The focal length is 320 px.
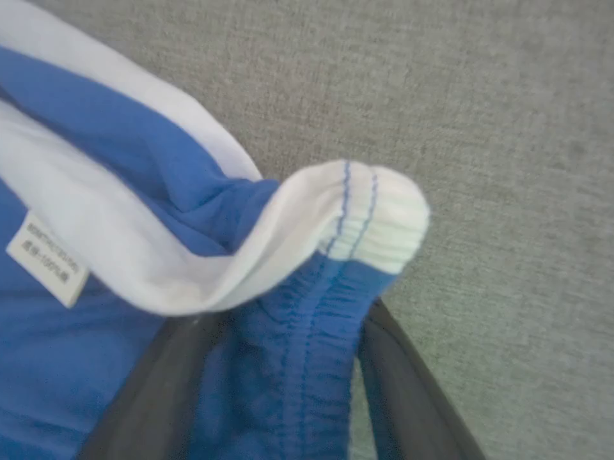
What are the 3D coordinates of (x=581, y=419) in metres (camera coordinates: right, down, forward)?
(0.083, 0.058, 0.102)

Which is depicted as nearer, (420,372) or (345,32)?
(420,372)

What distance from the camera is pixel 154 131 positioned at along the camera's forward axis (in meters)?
0.079

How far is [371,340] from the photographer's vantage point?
7.7 cm

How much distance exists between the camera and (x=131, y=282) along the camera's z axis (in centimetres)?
6.6

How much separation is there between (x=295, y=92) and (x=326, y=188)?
40mm

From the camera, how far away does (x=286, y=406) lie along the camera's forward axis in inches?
3.10

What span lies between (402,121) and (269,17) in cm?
4.9

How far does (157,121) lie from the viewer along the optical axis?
79 millimetres

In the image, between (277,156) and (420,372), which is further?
(277,156)

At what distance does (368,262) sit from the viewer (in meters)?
0.073

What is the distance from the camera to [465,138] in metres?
0.094

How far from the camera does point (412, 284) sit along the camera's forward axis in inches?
3.88

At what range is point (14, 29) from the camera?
0.079 m

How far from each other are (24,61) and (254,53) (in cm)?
6.5

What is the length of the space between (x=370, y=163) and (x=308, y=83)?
2.9 centimetres

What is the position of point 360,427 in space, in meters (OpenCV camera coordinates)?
(0.016, 0.059, 0.096)

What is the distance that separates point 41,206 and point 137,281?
3.0 cm

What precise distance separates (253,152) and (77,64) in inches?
2.17

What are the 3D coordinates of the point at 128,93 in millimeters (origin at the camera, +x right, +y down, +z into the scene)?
(-48, -37, 80)
